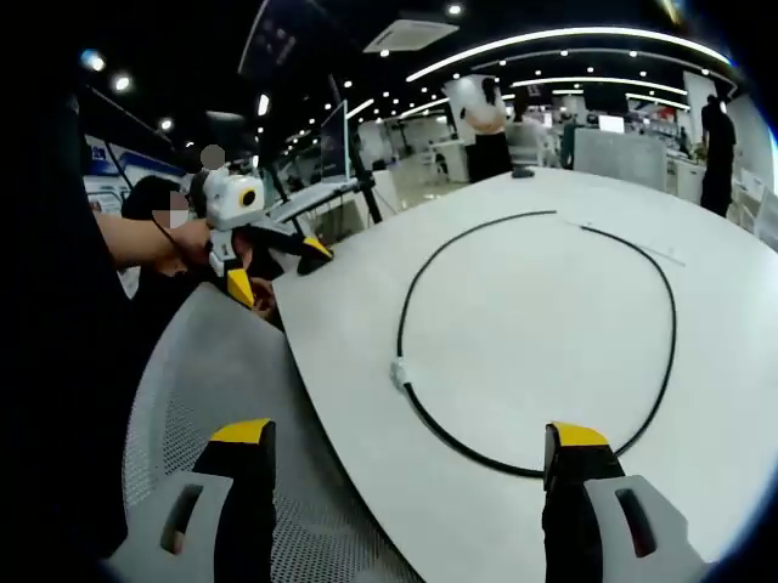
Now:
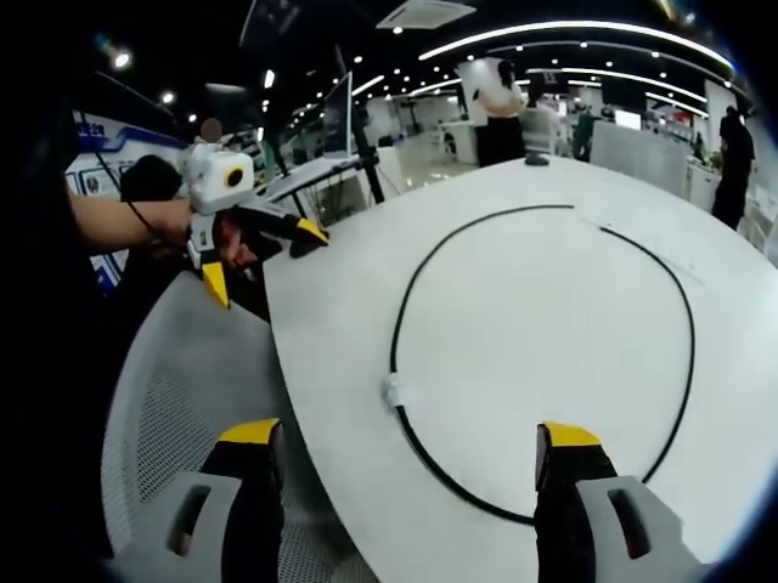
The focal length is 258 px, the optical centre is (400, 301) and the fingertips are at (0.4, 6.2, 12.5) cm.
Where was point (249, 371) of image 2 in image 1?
[268, 373]
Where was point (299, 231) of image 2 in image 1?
[306, 247]
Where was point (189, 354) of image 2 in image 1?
[209, 357]
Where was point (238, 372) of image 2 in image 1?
[258, 374]
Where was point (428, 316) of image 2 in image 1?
[429, 318]
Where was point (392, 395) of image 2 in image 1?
[400, 375]
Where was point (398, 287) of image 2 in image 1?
[398, 295]
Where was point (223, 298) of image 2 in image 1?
[249, 298]
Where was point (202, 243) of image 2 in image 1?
[224, 254]
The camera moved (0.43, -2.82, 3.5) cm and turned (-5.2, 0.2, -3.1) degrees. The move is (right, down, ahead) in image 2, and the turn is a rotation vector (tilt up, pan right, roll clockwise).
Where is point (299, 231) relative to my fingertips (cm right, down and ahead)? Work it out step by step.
Match in image 1: (306, 247)
Lens distortion: too large to triangulate
Depth ≈ 30.3 cm
Right of the camera ≈ -12.9 cm
Down from the camera ≈ -9.0 cm
From the fingertips = (right, down, depth) - fingertips = (-12.9, -9.0, 30.3) - (0.4, 6.2, 12.5) = (-13.3, -15.2, 17.8) cm
Between the fingers? no
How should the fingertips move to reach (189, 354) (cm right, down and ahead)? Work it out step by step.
Match in image 1: (209, 357)
Lens distortion: too large to triangulate
Depth ≈ 20.9 cm
Right of the camera ≈ -23.3 cm
Down from the camera ≈ 5.8 cm
From the fingertips = (right, down, depth) - fingertips = (-23.3, 5.8, 20.9) - (0.4, 6.2, 12.5) = (-23.7, -0.4, 8.4) cm
Between the fingers? no
